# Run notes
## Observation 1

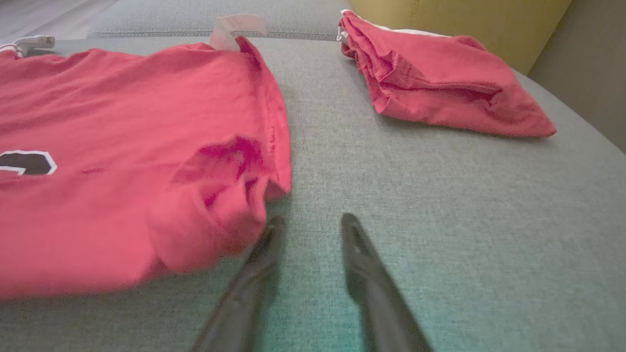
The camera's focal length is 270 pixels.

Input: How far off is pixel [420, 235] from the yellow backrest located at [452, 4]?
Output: 18.4 inches
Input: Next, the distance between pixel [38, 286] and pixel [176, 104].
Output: 5.4 inches
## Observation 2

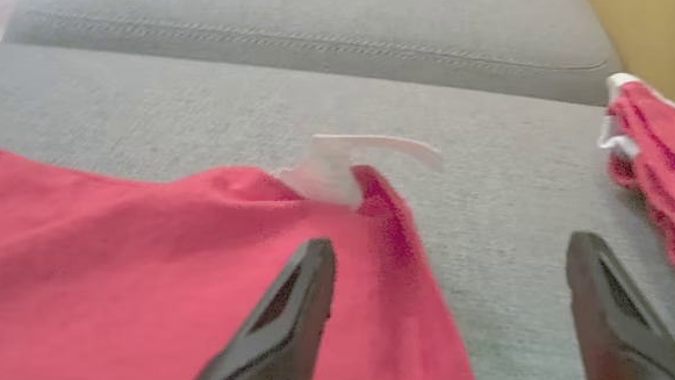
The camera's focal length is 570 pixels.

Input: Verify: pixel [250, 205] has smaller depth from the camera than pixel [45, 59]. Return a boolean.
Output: true
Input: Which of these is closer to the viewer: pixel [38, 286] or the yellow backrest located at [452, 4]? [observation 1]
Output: pixel [38, 286]
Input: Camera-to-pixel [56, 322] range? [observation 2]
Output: 6.2 inches
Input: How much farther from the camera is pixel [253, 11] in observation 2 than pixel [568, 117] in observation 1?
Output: 8.7 inches
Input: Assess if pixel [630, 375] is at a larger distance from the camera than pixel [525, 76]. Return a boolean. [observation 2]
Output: false
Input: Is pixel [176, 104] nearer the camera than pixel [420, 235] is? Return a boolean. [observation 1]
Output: false
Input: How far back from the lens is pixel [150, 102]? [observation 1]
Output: 8.0 inches
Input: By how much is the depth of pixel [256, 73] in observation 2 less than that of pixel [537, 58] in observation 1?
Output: 8.1 inches
